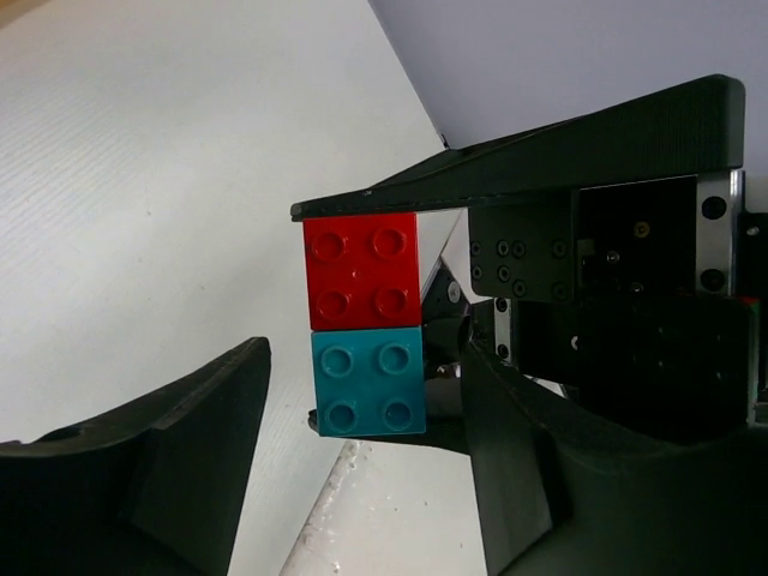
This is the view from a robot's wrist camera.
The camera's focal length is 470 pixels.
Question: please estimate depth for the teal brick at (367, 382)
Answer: Approx. 134 millimeters.

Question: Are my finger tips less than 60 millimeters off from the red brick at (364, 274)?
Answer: Yes.

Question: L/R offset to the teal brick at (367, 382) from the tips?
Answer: Right by 2 millimeters.

